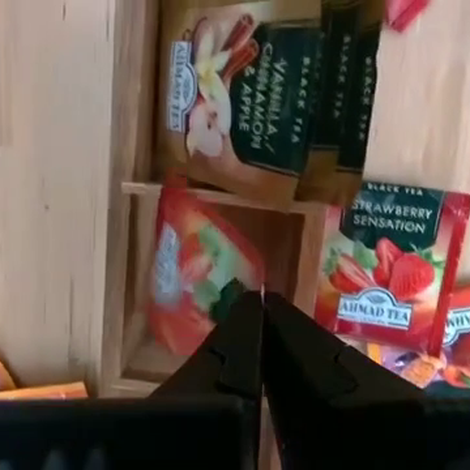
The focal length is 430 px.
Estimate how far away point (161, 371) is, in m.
0.17
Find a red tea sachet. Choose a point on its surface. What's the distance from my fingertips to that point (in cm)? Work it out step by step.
Where the fingertips would meet: pixel (267, 308), depth ~ 10.9 cm
Red tea sachet: pixel (396, 235), depth ~ 19.2 cm
Ahead = object depth - fingertip depth = 19.2 - 10.9 = 8.3 cm
Right of the fingertips ~ 6.6 cm
Down from the fingertips ~ -1.9 cm
Distance = sqrt(ahead**2 + right**2 + down**2) = sqrt(8.3**2 + 6.6**2 + (-1.9)**2) = 10.8 cm
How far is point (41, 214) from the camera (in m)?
0.21
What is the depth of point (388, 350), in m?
0.20
